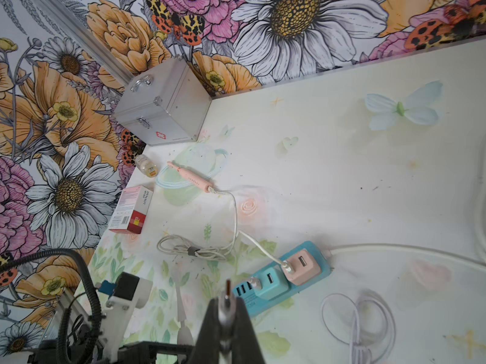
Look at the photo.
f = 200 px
Input: Let me know how far beyond the small charging plug seen at 228,291 the pink toothbrush seen at 192,179 sits along the viewing direction.
Output: 44 centimeters
Input: How far away does point 300,348 sit from the point where this was shot?
Output: 30 centimeters
Input: Estimate depth: the pink adapter seen at 301,265.
Output: 27 centimeters
Input: Say the depth of point 429,86.
Output: 38 centimeters
Input: Is the camera more than 20 centimeters away from point 358,212?
Output: yes
